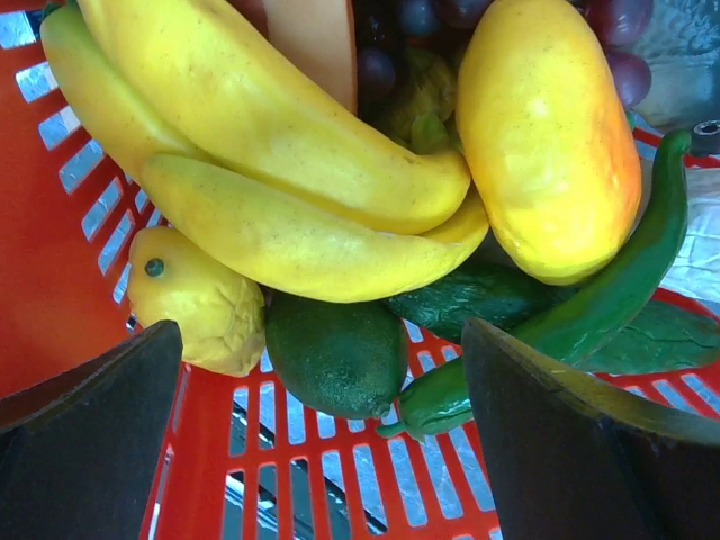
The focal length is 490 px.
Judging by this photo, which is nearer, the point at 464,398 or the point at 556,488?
the point at 556,488

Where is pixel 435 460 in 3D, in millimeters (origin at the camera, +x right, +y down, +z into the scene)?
(34, 86, 223)

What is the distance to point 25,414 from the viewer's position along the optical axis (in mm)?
76

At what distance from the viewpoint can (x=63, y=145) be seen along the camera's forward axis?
0.506 ft

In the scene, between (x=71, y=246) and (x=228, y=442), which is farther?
(x=228, y=442)

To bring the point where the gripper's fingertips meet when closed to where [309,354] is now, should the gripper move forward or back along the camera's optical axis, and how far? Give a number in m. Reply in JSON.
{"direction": "forward", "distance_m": 0.062}

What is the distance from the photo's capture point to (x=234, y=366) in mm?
228

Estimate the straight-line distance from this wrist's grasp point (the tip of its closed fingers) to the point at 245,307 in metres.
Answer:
0.060

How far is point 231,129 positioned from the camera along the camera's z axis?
13.8cm

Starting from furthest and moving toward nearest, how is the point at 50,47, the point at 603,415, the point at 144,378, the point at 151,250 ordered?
the point at 151,250
the point at 50,47
the point at 144,378
the point at 603,415

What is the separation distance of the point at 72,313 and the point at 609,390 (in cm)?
15.6

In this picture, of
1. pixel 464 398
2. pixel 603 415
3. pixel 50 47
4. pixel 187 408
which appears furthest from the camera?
pixel 187 408

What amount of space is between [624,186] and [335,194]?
0.097m

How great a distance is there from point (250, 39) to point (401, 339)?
0.464 ft

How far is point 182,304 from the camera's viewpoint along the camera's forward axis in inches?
6.75

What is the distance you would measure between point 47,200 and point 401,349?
0.151 metres

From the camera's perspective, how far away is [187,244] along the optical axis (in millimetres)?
173

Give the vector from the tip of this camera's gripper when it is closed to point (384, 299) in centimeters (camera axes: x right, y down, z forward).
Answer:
(2.3, -0.6, 7.4)

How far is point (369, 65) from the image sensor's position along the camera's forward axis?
0.178 meters

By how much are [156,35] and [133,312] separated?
0.112 metres

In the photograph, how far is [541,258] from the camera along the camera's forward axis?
180mm

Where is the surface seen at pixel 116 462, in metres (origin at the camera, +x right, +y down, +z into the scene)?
(-0.052, 0.041, 0.099)

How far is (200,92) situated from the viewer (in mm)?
134

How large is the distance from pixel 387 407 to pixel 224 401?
0.088 metres

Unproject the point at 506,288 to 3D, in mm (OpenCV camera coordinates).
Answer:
(63, 8, 216)

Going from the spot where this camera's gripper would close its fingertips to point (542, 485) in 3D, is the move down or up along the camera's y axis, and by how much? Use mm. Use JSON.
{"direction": "down", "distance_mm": 23}

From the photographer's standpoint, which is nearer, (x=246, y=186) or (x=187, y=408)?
(x=246, y=186)
